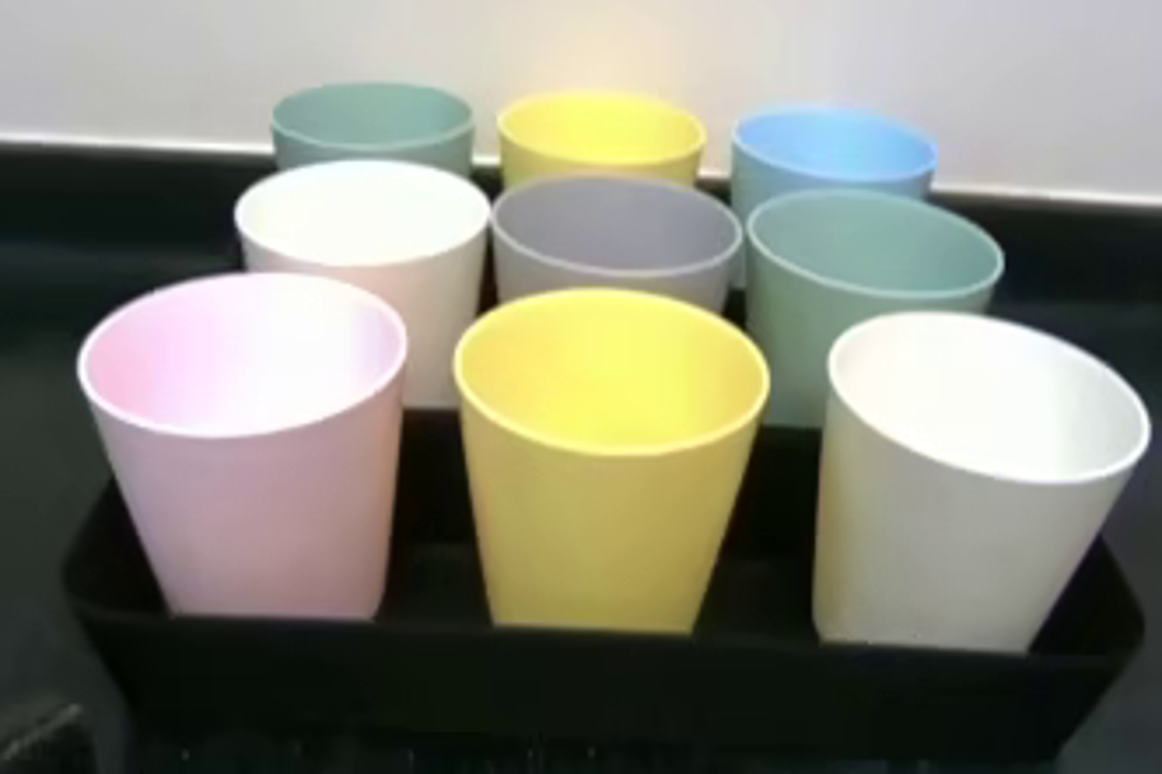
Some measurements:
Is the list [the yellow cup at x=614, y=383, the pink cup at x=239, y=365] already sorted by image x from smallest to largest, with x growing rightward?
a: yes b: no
b

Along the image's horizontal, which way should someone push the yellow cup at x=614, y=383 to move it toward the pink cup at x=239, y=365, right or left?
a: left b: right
a

